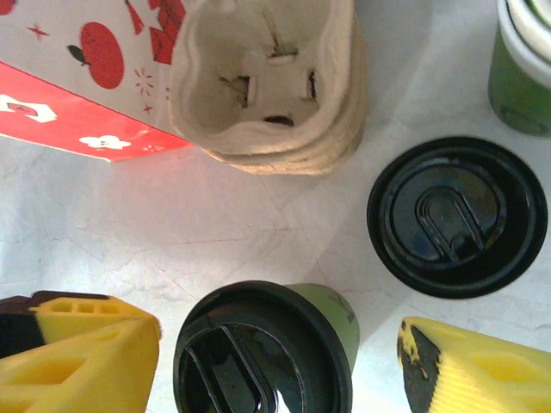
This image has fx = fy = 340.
Q: When the loose black lid at pixel (456, 216) is the comparison point, does the lidless green cup at pixel (521, 60) sit farther from the camera or closer to it?
(A) closer (B) farther
A: (A)
Q: Please state how far the takeout coffee at pixel (259, 353) has to travel left/right, up/down and forward/back, in directions relative to the camera, to get to the lidless green cup at pixel (521, 60).
(A) left 101 mm, then down 118 mm, then back 13 mm (B) left 101 mm, then up 118 mm, then back 13 mm (C) right 101 mm, then up 118 mm, then back 13 mm (D) right 101 mm, then down 118 mm, then back 13 mm
A: (C)
Q: Compared with the loose black lid at pixel (456, 216), is the lidless green cup at pixel (521, 60) down or up in the picture?
(A) up (B) down
A: (A)
Q: Should a helper move the loose black lid at pixel (456, 216) left or right, as seen here, to put it in line with the gripper?
(A) left (B) right
A: (A)
